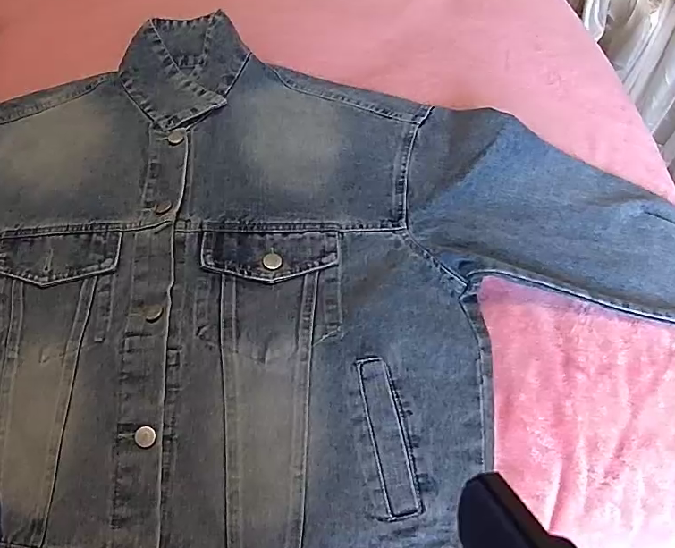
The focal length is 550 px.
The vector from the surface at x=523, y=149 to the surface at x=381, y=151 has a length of 0.148 meters.
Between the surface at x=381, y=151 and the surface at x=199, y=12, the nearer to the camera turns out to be the surface at x=381, y=151.
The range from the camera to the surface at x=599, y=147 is 0.597 meters.
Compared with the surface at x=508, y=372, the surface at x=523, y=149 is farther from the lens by 0.085 meters.
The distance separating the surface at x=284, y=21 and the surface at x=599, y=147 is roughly 0.422 meters.
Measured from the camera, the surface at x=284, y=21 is 0.664 meters away.
